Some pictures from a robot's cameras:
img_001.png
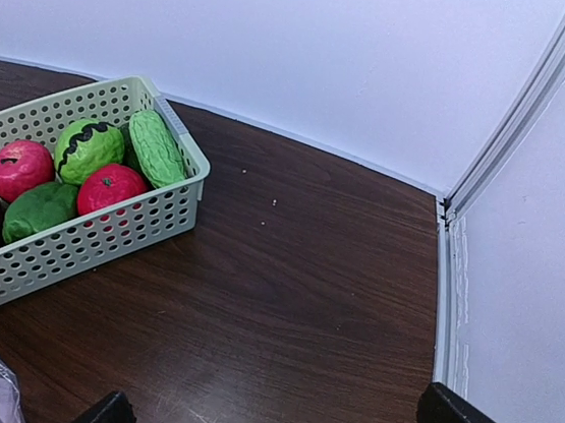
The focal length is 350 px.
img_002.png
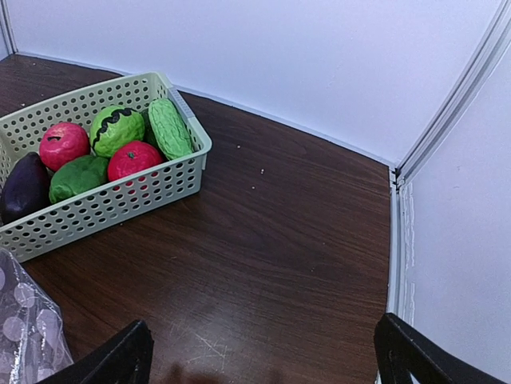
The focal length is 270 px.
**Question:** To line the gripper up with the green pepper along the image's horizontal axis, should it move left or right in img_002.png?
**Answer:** left

